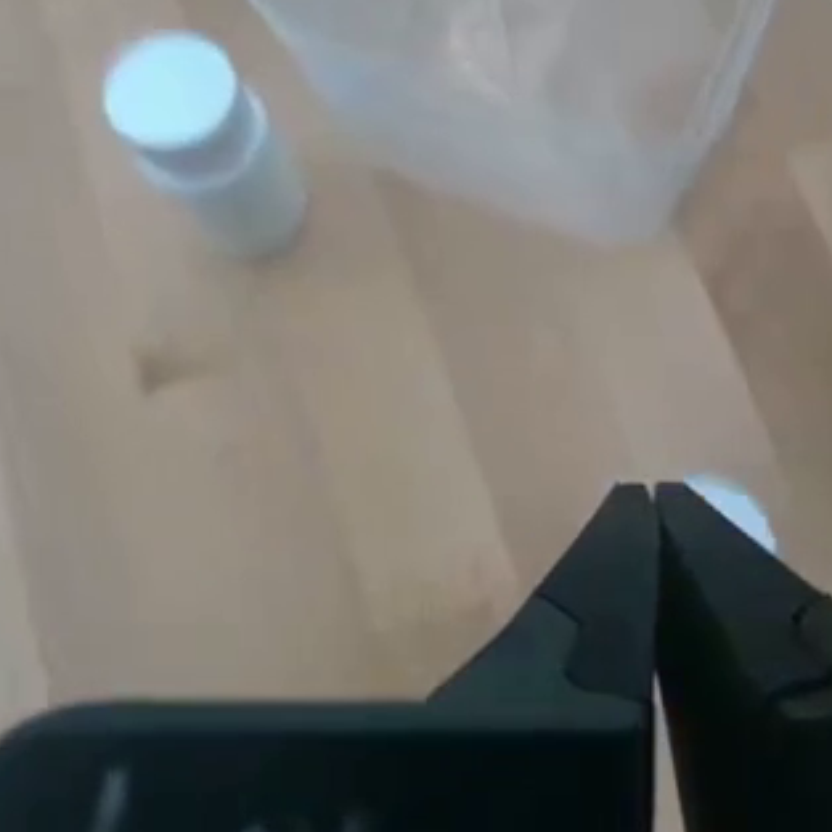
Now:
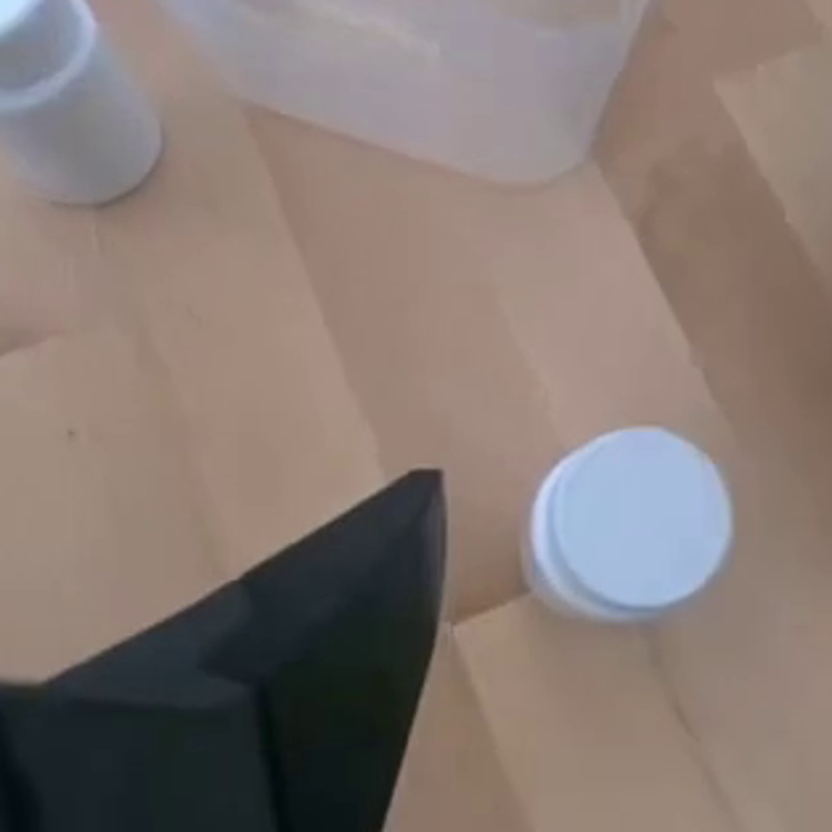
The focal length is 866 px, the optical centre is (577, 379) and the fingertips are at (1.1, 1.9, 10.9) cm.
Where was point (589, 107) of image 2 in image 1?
[672, 189]
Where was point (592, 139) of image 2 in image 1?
[672, 211]
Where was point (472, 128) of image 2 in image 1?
[569, 203]
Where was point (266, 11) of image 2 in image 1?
[403, 111]
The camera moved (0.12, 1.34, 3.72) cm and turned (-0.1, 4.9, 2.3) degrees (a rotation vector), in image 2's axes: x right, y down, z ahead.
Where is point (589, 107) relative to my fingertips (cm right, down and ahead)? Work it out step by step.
In image 1: (672, 189)
Lens distortion: small
With the camera's turn undone = (672, 189) rotated by (0.1, -4.9, -2.3) degrees = (590, 186)
Shift in y = 186 - 107 = 79 px
Pixels from centre = 186 - 379 = -193 px
Depth = (focal length * move down - pixels from centre * move ahead) / shift = (866 * 1.34 - (-193) * 3.72) / 79 = (1160.44 - (-717.96)) / 79 = 1878.4 / 79 = 23.8 cm
Right of the camera = (x - centre x) * depth / focal length = (589 - 577) * 23.8 / 866 = 0.3 cm
Down from the camera = (y - centre y) * depth / focal length = (107 - 379) * 23.8 / 866 = -7.5 cm
Offset = (right, down, depth) - fingertips = (0.3, -7.5, 23.8) - (1.1, 1.9, 10.9) = (-0.8, -9.4, 12.9) cm
Would closing now pinch that exact spot? no
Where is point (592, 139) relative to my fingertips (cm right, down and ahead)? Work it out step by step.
In image 1: (672, 211)
Lens distortion: small
With the camera's turn undone = (672, 211) rotated by (0.1, -4.9, -2.3) degrees = (591, 208)
Shift in y = 208 - 139 = 69 px
Pixels from centre = 208 - 379 = -171 px
Depth = (focal length * move down - pixels from centre * move ahead) / shift = (866 * 1.34 - (-171) * 3.72) / 69 = (1160.44 - (-636.12)) / 69 = 1796.56 / 69 = 26.0 cm
Right of the camera = (x - centre x) * depth / focal length = (592 - 577) * 26.0 / 866 = 0.5 cm
Down from the camera = (y - centre y) * depth / focal length = (139 - 379) * 26.0 / 866 = -7.2 cm
Offset = (right, down, depth) - fingertips = (0.5, -7.2, 26.0) - (1.1, 1.9, 10.9) = (-0.6, -9.1, 15.1) cm
Would closing now pinch that exact spot? no
